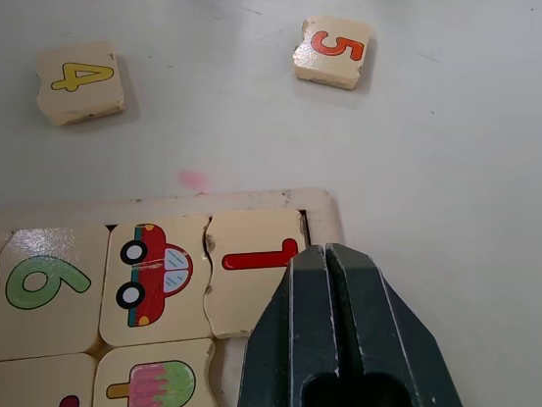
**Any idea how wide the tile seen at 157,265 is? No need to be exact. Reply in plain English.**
Somewhere near 0.03 m.

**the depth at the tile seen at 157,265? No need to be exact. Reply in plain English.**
Its depth is about 0.11 m.

